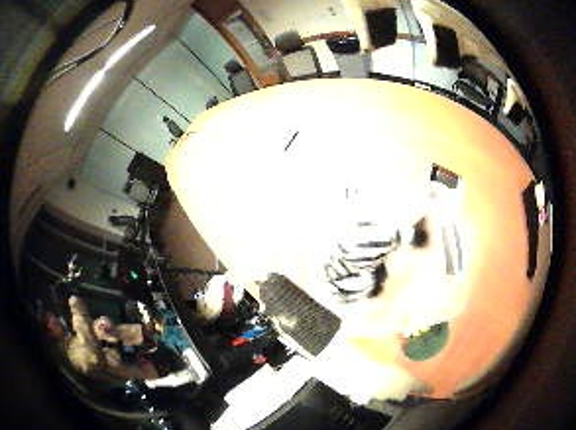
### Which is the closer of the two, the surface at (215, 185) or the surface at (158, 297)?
the surface at (158, 297)

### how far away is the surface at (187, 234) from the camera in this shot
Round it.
2.19 m

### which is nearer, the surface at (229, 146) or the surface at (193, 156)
the surface at (229, 146)

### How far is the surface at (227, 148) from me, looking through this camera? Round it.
0.99 m

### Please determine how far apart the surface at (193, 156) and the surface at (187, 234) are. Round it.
1.50 m

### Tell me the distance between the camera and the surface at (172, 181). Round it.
1.35 m

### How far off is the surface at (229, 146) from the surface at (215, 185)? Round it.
0.34 m

